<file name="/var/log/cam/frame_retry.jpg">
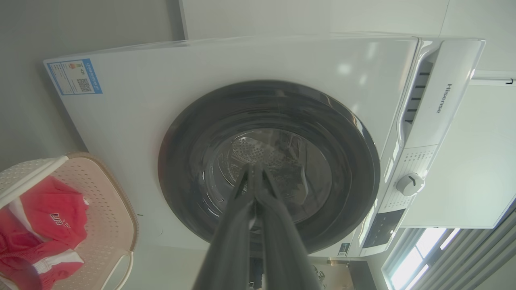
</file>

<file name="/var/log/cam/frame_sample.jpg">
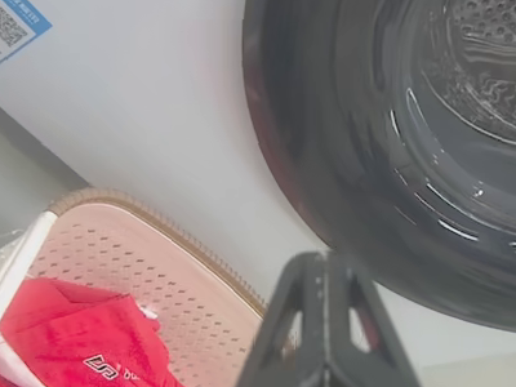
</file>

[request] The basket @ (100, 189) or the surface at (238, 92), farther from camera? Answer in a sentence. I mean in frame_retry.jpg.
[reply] I think the basket @ (100, 189).
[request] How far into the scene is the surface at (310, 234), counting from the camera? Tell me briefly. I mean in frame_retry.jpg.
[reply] Somewhere near 0.496 m.
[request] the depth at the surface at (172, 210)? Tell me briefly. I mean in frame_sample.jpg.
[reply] 0.604 m, roughly.
